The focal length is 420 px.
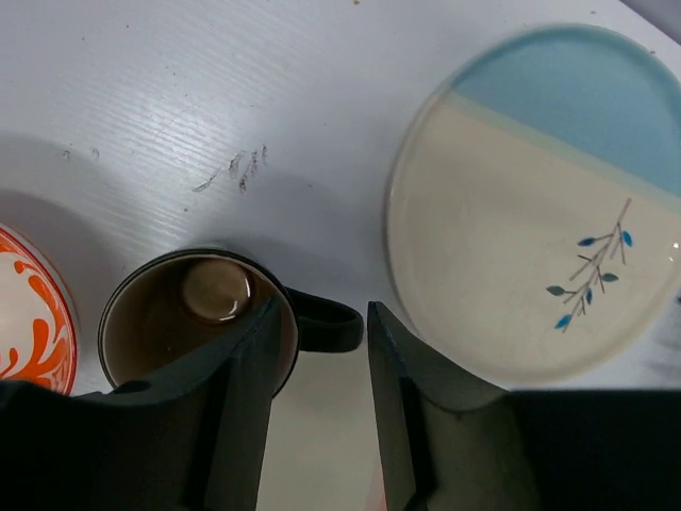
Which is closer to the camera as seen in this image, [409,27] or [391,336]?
[391,336]

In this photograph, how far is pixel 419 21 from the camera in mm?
215

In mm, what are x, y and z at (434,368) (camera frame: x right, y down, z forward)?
(20, 23, 85)

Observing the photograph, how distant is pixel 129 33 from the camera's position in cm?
19.1

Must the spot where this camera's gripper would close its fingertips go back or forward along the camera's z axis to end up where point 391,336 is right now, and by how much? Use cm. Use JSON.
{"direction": "back", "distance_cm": 4.4}

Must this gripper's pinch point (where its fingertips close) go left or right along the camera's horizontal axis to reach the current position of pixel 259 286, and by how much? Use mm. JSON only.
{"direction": "left", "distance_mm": 36}

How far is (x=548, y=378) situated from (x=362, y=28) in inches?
9.60

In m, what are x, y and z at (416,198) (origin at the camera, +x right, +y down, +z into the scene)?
(0.042, -0.033, 0.228)

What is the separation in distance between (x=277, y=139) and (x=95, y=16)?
0.317 ft

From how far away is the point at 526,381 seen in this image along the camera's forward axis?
0.272m

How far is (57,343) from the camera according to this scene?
0.618ft

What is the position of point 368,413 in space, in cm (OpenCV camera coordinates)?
(1.8, 9.3, 25.0)

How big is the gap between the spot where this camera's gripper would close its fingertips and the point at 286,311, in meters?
0.013

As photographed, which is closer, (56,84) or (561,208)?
(56,84)

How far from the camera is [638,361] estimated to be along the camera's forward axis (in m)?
0.293

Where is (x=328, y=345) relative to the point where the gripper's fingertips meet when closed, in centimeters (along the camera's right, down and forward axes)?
(0.2, 1.7, 1.6)

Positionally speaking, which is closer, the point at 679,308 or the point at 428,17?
the point at 428,17

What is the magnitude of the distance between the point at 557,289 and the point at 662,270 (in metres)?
0.078

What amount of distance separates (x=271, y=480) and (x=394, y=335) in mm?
188

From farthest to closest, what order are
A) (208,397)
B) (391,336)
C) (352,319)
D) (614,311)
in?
(614,311)
(352,319)
(391,336)
(208,397)

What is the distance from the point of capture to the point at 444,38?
0.721 feet

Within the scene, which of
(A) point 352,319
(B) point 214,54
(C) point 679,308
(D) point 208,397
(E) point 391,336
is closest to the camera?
(D) point 208,397

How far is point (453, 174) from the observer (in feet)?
0.754

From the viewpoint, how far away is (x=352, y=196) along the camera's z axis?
227 millimetres

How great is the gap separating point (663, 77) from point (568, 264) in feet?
0.396

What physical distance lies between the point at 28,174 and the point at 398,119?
0.604ft

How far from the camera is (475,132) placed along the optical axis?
22.7 cm
